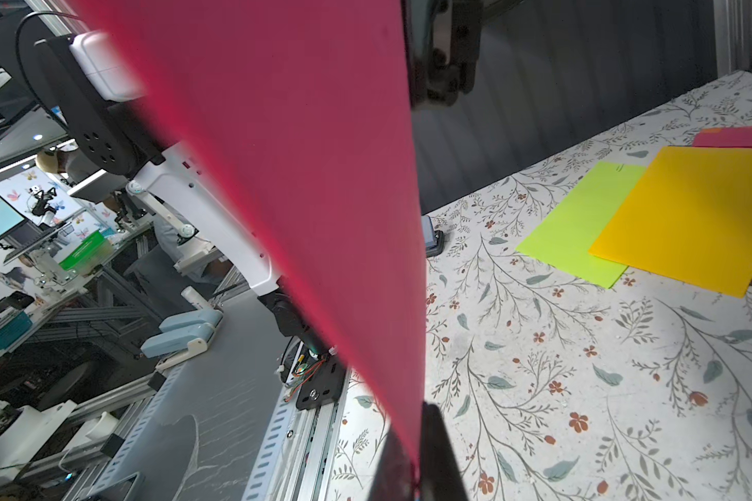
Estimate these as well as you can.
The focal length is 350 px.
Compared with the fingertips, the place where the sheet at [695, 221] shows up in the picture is higher.
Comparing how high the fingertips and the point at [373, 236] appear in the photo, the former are lower.
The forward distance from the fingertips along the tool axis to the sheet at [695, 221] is 29 cm.
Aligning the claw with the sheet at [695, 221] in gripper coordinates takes 31 cm right and 8 cm down.
